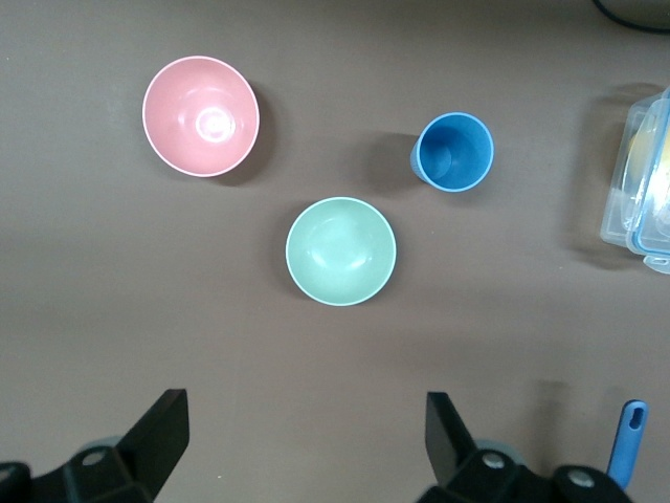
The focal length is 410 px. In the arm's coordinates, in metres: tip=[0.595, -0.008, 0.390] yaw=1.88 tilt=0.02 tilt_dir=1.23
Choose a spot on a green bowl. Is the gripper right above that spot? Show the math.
Green bowl: pixel (340, 243)
Spot straight below the gripper: (322, 261)
Error right in the picture: about 0.024 m
Error up in the picture: about 0.024 m
Picture right, in the arm's axes = (cos(yaw), sin(yaw)) = (cos(1.88), sin(1.88)) = (-0.304, 0.953)
Picture up, in the arm's axes = (-sin(yaw), cos(yaw)) = (-0.953, -0.304)
Move = error right * picture right + error up * picture up = 0.024 * (-0.304, 0.953) + 0.024 * (-0.953, -0.304) = (-0.030, 0.016) m
Target = tip + move = (0.595, -0.008) + (-0.030, 0.016) = (0.565, 0.008) m
Length of the move = sqrt((-0.030)^2 + 0.016^2) = 0.034 m
Lined up (within 0.02 m)? 0.034 >= 0.02, so no
